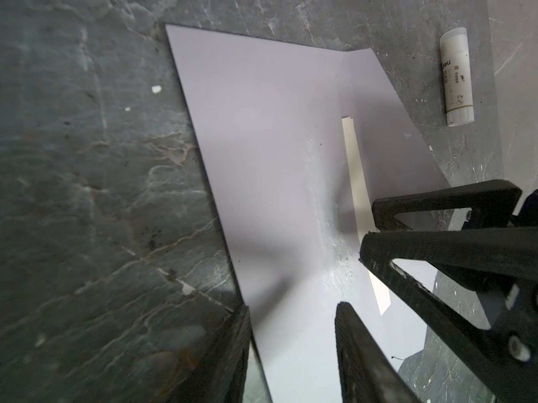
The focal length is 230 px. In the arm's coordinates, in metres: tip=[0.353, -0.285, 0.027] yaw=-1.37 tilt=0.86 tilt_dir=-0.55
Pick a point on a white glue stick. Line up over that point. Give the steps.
White glue stick: at (453, 42)
Going straight down, the gripper lands at: (290, 321)
Gap right in the image: about 0.225 m
Gap up in the image: about 0.222 m
Image right, in the arm's axes = (cos(yaw), sin(yaw)) = (cos(-1.37), sin(-1.37)) = (0.199, -0.980)
Image up, in the arm's axes = (-sin(yaw), cos(yaw)) = (0.980, 0.199)
Move = gap right * image right + gap up * image up = 0.225 * (0.199, -0.980) + 0.222 * (0.980, 0.199) = (0.262, -0.176) m
Target = tip + move = (0.353, -0.285) + (0.262, -0.176) = (0.615, -0.461) m
Length of the move = sqrt(0.262^2 + (-0.176)^2) = 0.316 m
Lined up before moving (within 0.02 m)? 0.316 >= 0.02, so no
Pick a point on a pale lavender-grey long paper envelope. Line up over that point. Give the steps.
Pale lavender-grey long paper envelope: at (269, 94)
Going straight down, the gripper lands at: (290, 321)
Gap right in the image: about -0.005 m
Gap up in the image: about 0.096 m
Image right, in the arm's axes = (cos(yaw), sin(yaw)) = (cos(-1.37), sin(-1.37)) = (0.199, -0.980)
Image up, in the arm's axes = (-sin(yaw), cos(yaw)) = (0.980, 0.199)
Move = gap right * image right + gap up * image up = -0.005 * (0.199, -0.980) + 0.096 * (0.980, 0.199) = (0.093, 0.024) m
Target = tip + move = (0.353, -0.285) + (0.093, 0.024) = (0.446, -0.261) m
Length of the move = sqrt(0.093^2 + 0.024^2) = 0.096 m
Lined up before moving (within 0.02 m)? 0.096 >= 0.02, so no
